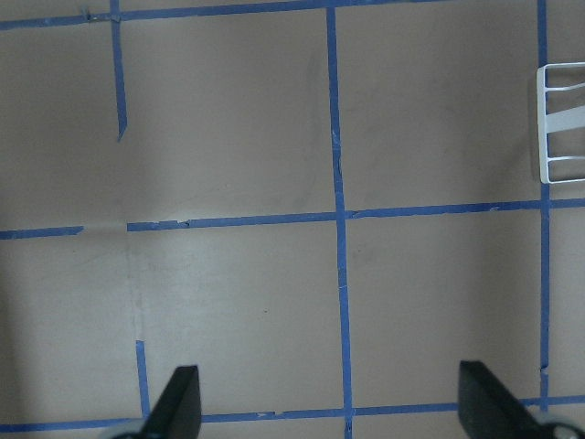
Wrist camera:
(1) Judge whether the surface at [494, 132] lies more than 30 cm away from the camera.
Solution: yes
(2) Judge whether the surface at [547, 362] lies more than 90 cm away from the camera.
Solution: no
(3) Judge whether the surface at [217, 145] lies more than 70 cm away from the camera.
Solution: no
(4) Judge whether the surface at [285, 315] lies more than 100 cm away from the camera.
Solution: no
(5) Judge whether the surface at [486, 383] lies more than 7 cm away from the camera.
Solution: yes
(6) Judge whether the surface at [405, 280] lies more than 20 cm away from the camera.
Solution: yes
